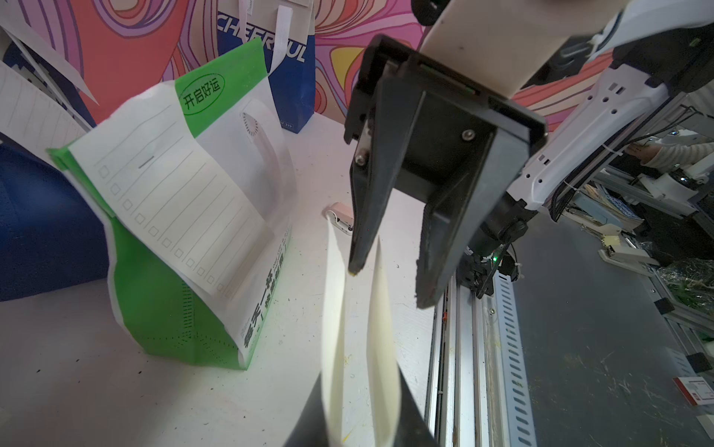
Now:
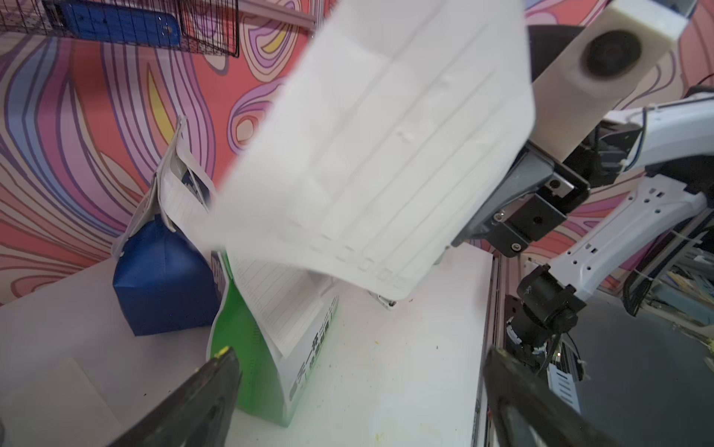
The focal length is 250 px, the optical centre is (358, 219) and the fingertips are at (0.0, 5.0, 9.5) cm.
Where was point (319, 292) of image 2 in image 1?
[269, 224]
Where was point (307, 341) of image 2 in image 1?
[259, 280]
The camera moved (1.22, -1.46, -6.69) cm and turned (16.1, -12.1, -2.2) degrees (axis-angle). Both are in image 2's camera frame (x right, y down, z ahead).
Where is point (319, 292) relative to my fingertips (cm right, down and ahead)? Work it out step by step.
In image 1: (269, 224)
Lens distortion: small
Without the rotation = (269, 224) rotated by (-16.1, 12.1, 2.2) degrees = (321, 292)
Parallax in x = 321 − 319 = 2 px, too small to triangulate
Depth ≈ 31.1 cm
Right of the camera ≈ -4.8 cm
Down from the camera ≈ 8.5 cm
Offset = (right, down, depth) − fingertips = (-4.8, 8.5, 31.1) − (0.0, 5.0, 9.5) = (-4.8, 3.5, 21.6) cm
If I closed now, would that point be between the fingertips? no
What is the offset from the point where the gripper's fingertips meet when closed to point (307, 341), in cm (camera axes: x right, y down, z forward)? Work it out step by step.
In image 1: (259, 280)
Lens distortion: small, but non-square pixels can throw off triangulation
Depth ≈ 30.8 cm
Right of the camera ≈ -6.3 cm
Down from the camera ≈ 14.0 cm
Offset = (right, down, depth) − fingertips = (-6.3, 14.0, 30.8) − (0.0, 5.0, 9.5) = (-6.3, 9.0, 21.3) cm
If I closed now, would that point be between the fingertips? no
